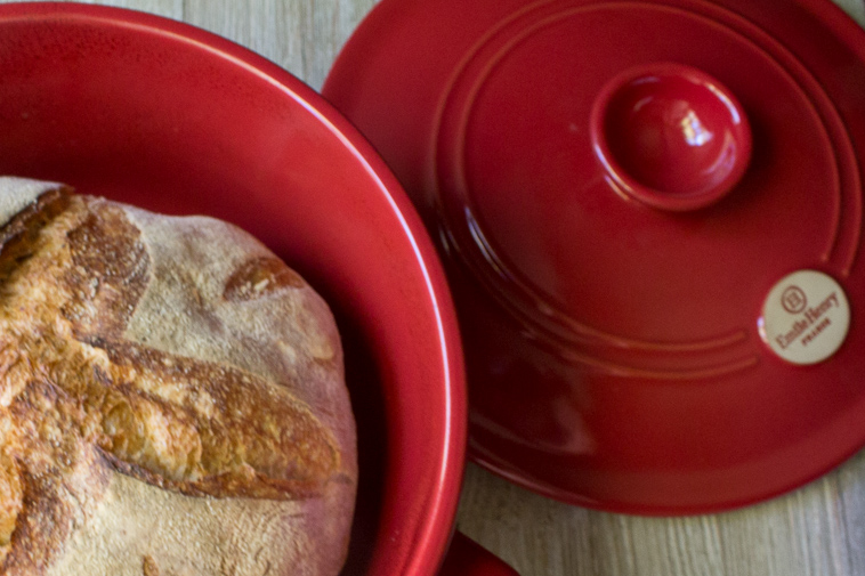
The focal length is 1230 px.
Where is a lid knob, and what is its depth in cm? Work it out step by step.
Pixel: (670, 136)
Opposite edges: (597, 99), (743, 171)
Size in pixels = √((743 − 597)² + (171 − 99)²) = 163 px
Physical size ≈ 6.2 cm
Distance = focal length × physical size / size in pixels = 1230 × 6.2 / 163 = 46.8 cm
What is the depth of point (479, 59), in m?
0.47
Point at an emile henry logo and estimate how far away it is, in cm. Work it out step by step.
Pixel: (805, 317)
Opposite edges: (785, 360), (825, 274)
Size in pixels = √((825 − 785)² + (360 − 274)²) = 95 px
Physical size ≈ 3.6 cm
Distance = focal length × physical size / size in pixels = 1230 × 3.6 / 95 = 46.6 cm
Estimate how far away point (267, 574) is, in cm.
36.0
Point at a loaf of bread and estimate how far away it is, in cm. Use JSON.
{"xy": [51, 475], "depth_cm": 35.1}
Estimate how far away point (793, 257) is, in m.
0.46
